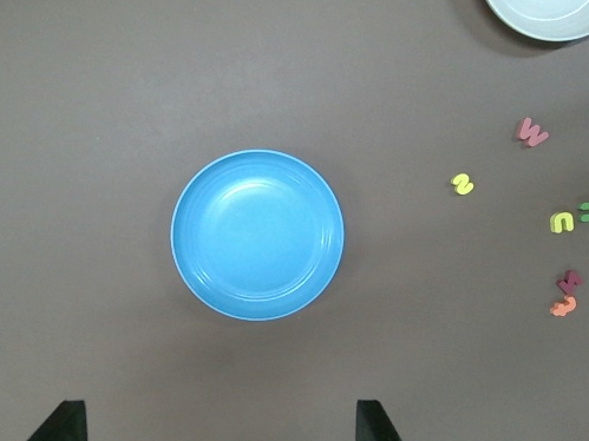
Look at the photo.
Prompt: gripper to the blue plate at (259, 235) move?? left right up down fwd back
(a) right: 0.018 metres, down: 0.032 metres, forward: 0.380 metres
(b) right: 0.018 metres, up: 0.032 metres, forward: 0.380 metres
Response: (b) right: 0.018 metres, up: 0.032 metres, forward: 0.380 metres

